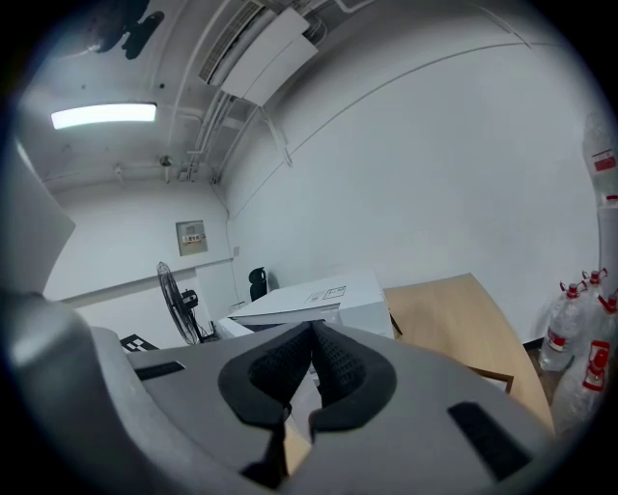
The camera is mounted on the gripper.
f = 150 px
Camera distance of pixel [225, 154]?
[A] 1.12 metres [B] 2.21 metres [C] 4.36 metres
B
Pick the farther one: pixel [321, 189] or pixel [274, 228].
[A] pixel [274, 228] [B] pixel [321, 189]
A
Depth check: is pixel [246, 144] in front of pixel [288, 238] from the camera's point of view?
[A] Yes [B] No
B
